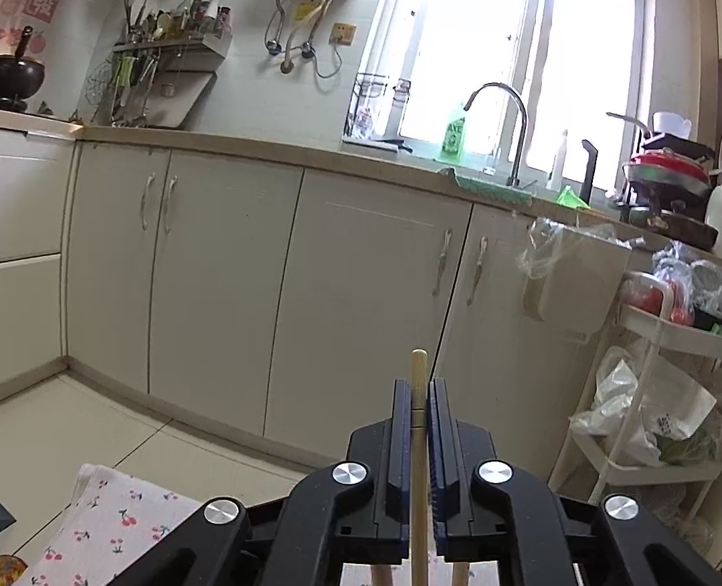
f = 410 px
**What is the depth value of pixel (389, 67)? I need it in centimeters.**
Estimated at 141.2 centimeters.

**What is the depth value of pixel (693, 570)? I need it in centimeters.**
Estimated at 3.9 centimeters.

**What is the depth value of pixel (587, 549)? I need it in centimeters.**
Estimated at 5.9 centimeters.

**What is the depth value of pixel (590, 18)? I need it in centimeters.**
Estimated at 124.6 centimeters.

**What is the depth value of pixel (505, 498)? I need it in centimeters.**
Estimated at 7.0 centimeters.

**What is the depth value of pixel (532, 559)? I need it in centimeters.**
Estimated at 5.2 centimeters.

